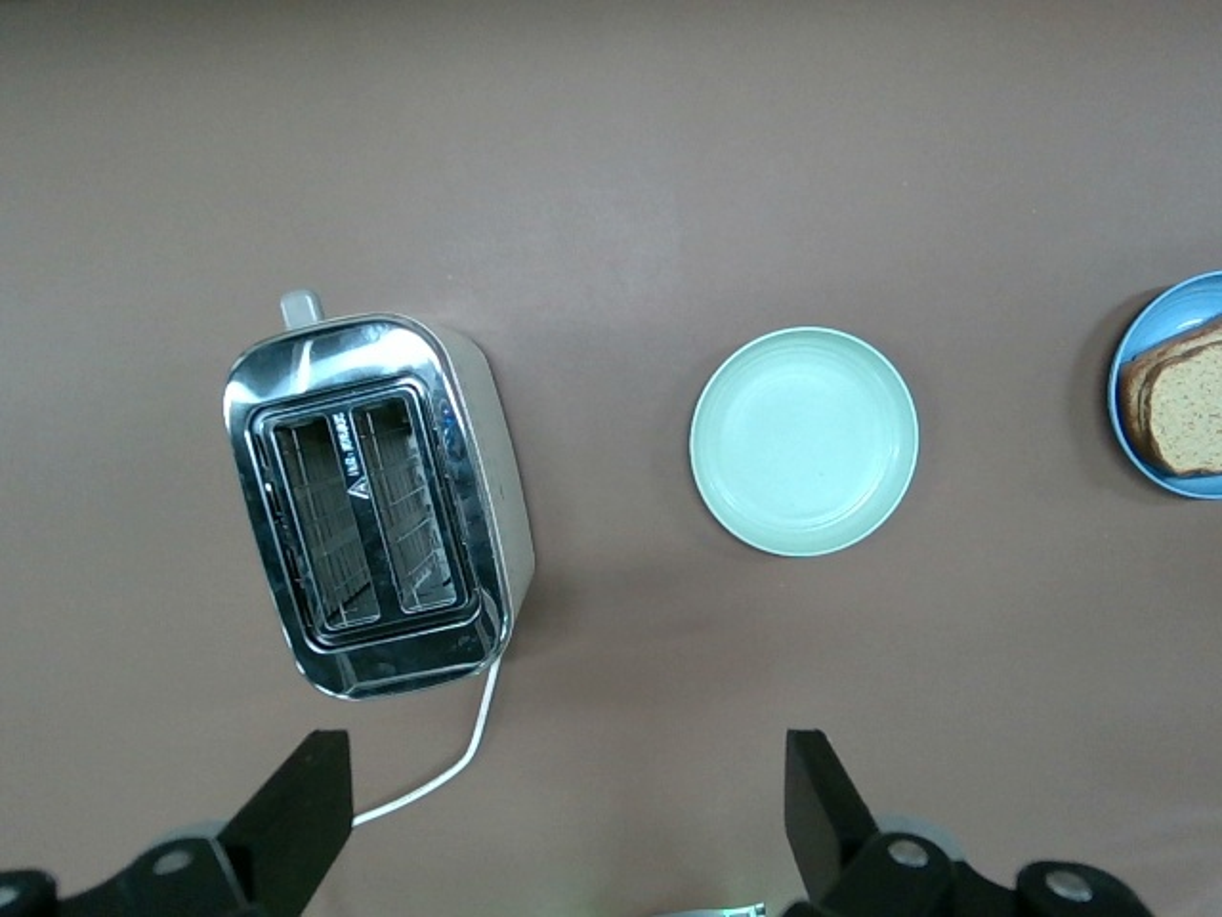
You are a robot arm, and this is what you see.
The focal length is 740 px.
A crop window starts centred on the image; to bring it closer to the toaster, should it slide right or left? left
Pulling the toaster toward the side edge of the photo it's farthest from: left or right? right
